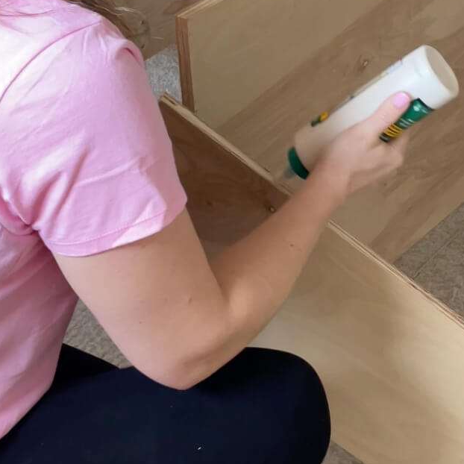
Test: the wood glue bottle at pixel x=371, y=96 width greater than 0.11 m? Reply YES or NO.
NO.
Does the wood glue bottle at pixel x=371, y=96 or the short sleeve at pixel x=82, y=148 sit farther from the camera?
The wood glue bottle.
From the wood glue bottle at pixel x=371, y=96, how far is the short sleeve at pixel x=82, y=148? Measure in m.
Approximately 0.38 m.
